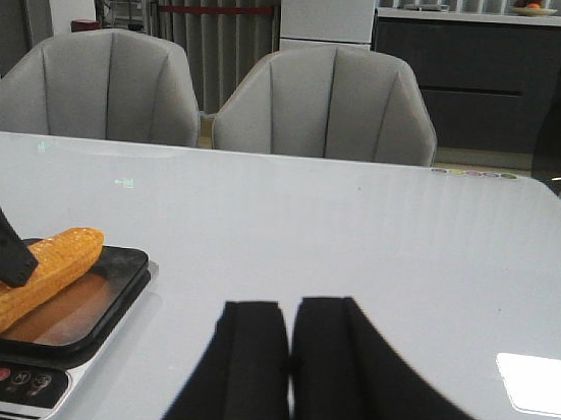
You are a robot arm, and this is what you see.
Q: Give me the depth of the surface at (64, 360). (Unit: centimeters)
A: About 34.8 centimeters
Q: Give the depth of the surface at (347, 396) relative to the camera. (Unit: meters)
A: About 0.085 meters
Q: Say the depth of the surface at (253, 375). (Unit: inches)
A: About 3.5 inches
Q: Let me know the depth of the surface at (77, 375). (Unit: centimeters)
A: About 33.7 centimeters
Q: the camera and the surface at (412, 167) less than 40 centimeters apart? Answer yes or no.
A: No
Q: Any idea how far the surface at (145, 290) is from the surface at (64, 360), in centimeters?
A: About 10.5 centimeters
